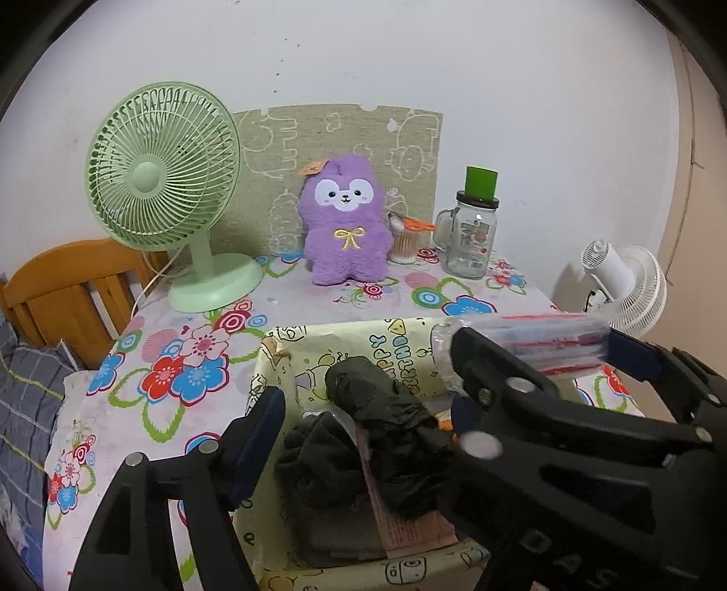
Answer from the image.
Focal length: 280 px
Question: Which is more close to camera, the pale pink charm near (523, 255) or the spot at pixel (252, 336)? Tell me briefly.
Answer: I can't spot any pale pink charm.

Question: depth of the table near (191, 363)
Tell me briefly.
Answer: It's about 27.7 centimetres away.

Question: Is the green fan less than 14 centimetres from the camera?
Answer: Nope.

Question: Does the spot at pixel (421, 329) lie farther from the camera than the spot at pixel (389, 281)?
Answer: Nope.

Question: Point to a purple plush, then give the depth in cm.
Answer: (345, 227), 39.3 centimetres

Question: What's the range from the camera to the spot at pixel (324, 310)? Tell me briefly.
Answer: It's 37.2 centimetres away.

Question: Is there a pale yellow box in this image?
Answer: Yep.

